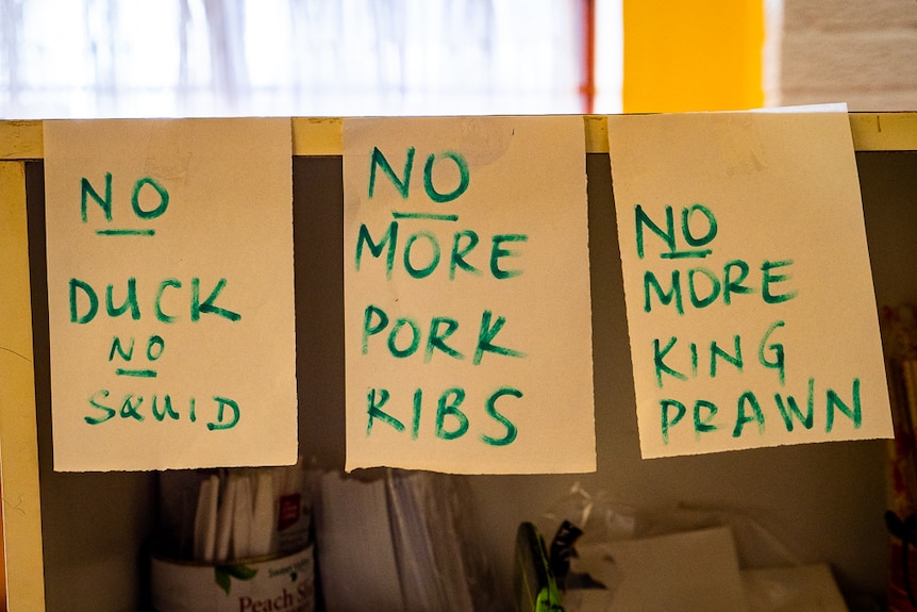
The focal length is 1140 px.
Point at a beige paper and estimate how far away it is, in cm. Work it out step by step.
Position in the image: (468, 296)
Opposite edges: (459, 120), (474, 472)
Size in the image = √((474 − 459)² + (472 − 120)²) = 352 px
Actual size ≈ 21.0 cm
Depth = focal length × actual size / size in the image = 1140 × 21.0 / 352 = 68.0 cm
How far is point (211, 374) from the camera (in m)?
0.679
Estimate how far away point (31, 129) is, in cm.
67.9
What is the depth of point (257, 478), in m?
0.845
